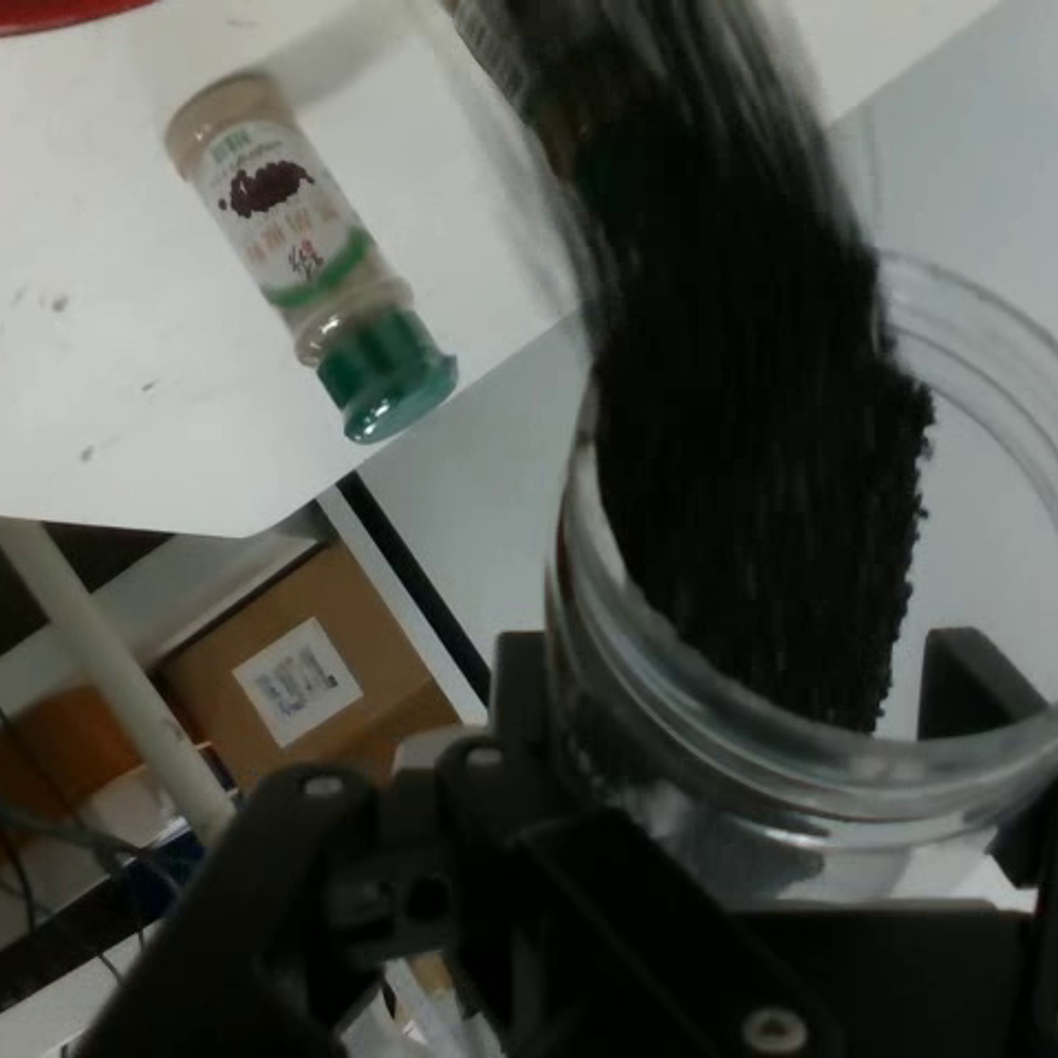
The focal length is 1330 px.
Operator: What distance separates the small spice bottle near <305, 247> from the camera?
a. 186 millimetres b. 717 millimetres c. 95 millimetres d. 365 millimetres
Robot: d. 365 millimetres
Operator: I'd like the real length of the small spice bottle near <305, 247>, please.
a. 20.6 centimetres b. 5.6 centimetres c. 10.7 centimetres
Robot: c. 10.7 centimetres
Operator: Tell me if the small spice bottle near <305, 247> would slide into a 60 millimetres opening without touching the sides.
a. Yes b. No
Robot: a. Yes
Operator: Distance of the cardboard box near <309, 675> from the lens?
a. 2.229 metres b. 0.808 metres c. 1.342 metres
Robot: c. 1.342 metres
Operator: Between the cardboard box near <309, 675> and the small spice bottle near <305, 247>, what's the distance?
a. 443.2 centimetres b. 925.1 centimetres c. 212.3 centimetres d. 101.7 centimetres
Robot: d. 101.7 centimetres
